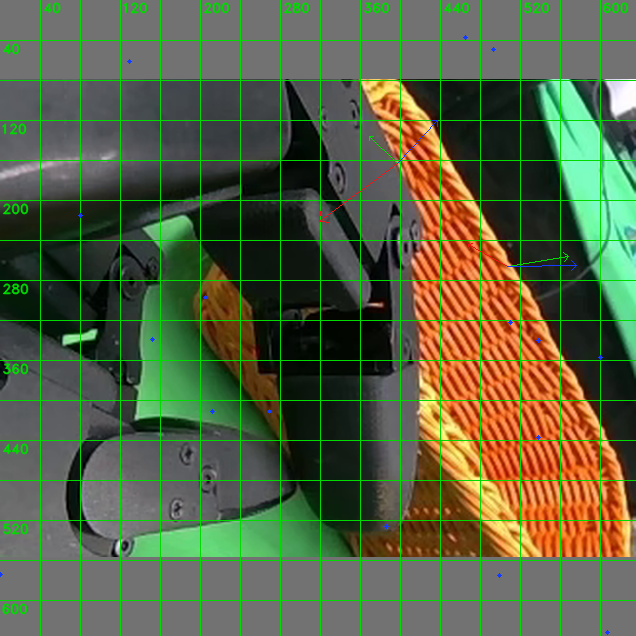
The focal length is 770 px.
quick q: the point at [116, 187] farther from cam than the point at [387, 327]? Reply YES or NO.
NO
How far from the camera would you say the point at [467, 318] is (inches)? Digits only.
17.8
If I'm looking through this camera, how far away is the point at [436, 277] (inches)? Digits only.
17.6
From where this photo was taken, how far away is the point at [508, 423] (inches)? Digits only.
18.3
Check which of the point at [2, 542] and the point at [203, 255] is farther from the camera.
point at [203, 255]
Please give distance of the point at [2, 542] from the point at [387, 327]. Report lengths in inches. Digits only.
2.8
